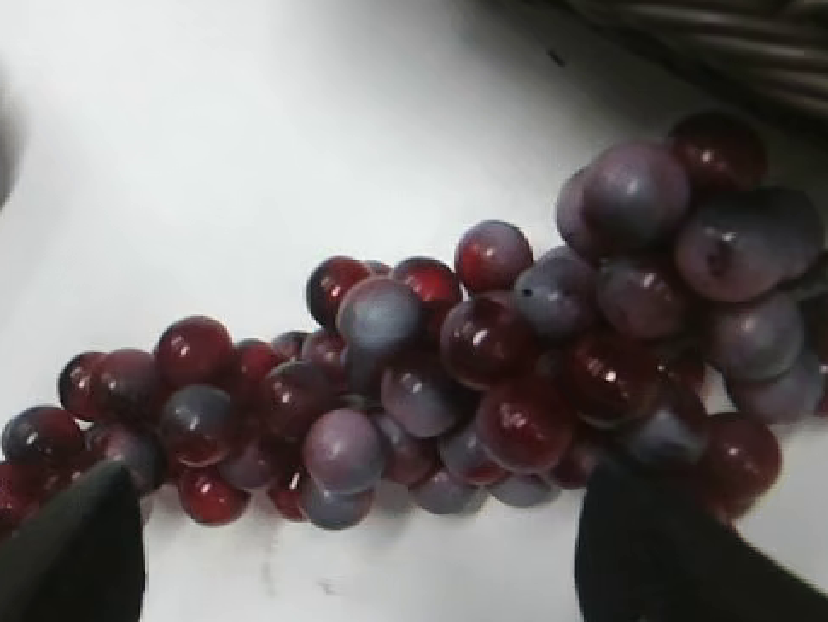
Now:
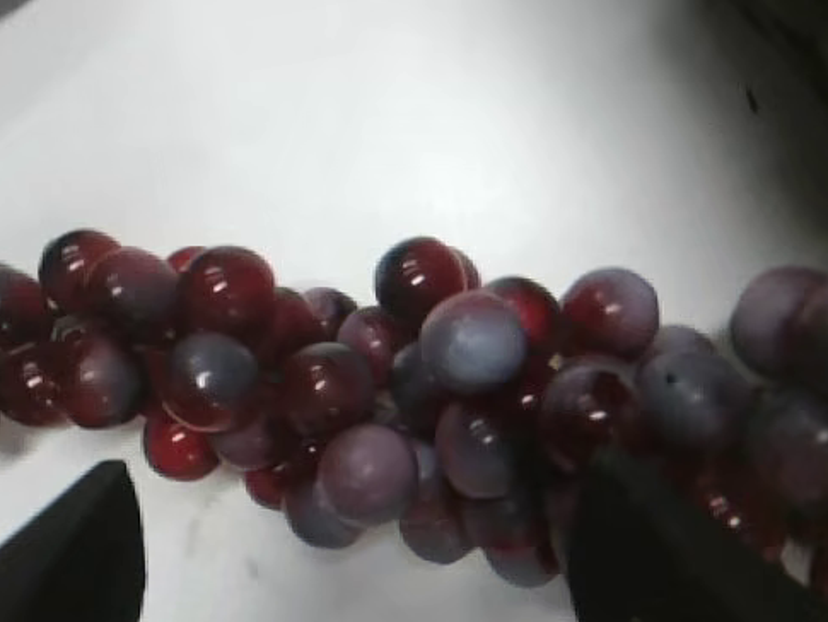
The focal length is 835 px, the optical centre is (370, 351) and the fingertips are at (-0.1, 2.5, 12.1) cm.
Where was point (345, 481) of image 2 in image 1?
[322, 457]
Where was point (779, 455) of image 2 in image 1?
[621, 308]
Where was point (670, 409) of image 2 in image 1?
[537, 312]
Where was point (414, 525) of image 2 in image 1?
[411, 486]
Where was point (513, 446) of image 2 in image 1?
[435, 383]
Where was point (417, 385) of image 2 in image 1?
[359, 369]
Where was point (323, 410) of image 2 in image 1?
[292, 415]
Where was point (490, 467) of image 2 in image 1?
[425, 406]
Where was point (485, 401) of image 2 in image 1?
[407, 359]
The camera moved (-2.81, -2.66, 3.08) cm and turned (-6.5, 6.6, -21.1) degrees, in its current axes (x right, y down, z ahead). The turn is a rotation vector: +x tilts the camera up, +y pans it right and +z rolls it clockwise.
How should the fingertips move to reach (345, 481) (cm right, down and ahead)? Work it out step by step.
Match in image 1: (322, 457)
Lens distortion: small
With the camera's turn undone = (322, 457) rotated by (6.5, -6.6, 21.1) degrees = (209, 322)
Parallax in y = 322 − 481 = -159 px
Pixels from centre = 322 − 351 = -29 px
Depth = (focal length × move down − pixels from centre × move ahead) / parallax = (835 × (-2.66) − (-29) × 3.08) / (-159) = (-2221.1 − (-89.32)) / (-159) = -2131.78 / (-159) = 13.4 cm
Right of the camera = (x − centre x) × depth / focal length = (345 − 370) × 13.4 / 835 = -0.4 cm
Down from the camera = (y − centre y) × depth / focal length = (481 − 351) × 13.4 / 835 = 2.1 cm
Offset = (right, down, depth) − fingertips = (-0.4, 2.1, 13.4) − (-0.1, 2.5, 12.1) = (-0.3, -0.4, 1.3) cm
Between the fingers? maybe
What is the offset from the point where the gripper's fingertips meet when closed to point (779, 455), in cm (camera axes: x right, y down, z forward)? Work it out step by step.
Match in image 1: (621, 308)
Lens distortion: small
With the camera's turn undone = (621, 308) rotated by (6.5, -6.6, 21.1) degrees = (538, 291)
Parallax in x = 538 − 779 = -241 px
Pixels from centre = 538 − 370 = 168 px
Depth = (focal length × move right − pixels from centre × move ahead) / parallax = (835 × (-2.81) − 168 × 3.08) / (-241) = (-2346.35 − 517.44) / (-241) = -2863.79 / (-241) = 11.9 cm
Right of the camera = (x − centre x) × depth / focal length = (779 − 370) × 11.9 / 835 = 5.8 cm
Down from the camera = (y − centre y) × depth / focal length = (455 − 351) × 11.9 / 835 = 1.5 cm
Offset = (right, down, depth) − fingertips = (5.8, 1.5, 11.9) − (-0.1, 2.5, 12.1) = (5.9, -1.0, -0.2) cm
Between the fingers? no
